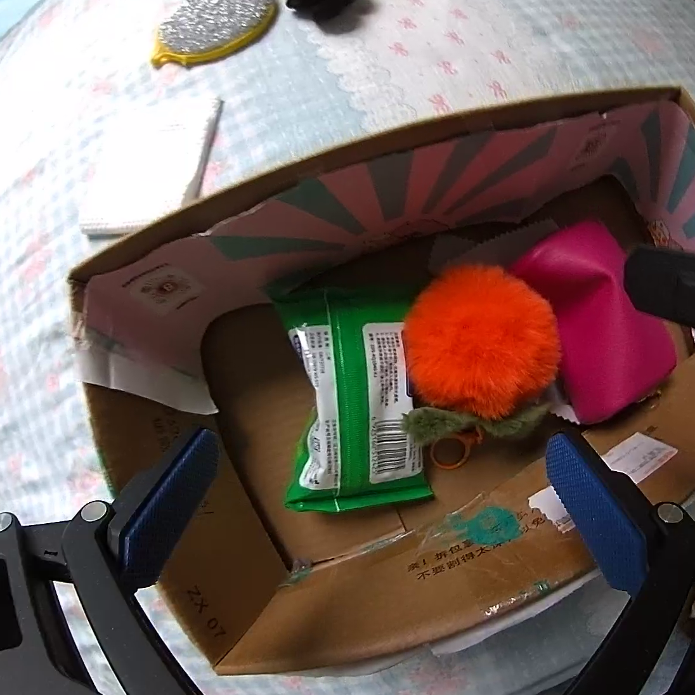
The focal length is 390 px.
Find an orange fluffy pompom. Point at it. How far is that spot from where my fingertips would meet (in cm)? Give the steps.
Where the fingertips would meet: pixel (382, 422), depth ~ 13.1 cm
Orange fluffy pompom: pixel (481, 346), depth ~ 15.6 cm
Ahead = object depth - fingertip depth = 15.6 - 13.1 = 2.5 cm
Right of the fingertips ~ 4.0 cm
Down from the fingertips ~ -2.4 cm
Distance = sqrt(ahead**2 + right**2 + down**2) = sqrt(2.5**2 + 4.0**2 + (-2.4)**2) = 5.3 cm
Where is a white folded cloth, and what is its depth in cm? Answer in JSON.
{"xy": [155, 171], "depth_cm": 22.6}
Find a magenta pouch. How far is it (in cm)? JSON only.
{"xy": [612, 336], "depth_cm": 16.3}
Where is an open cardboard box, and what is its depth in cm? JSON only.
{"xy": [142, 437], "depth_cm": 13.3}
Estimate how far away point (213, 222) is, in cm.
13.4
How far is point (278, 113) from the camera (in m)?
0.238
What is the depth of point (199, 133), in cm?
23.1
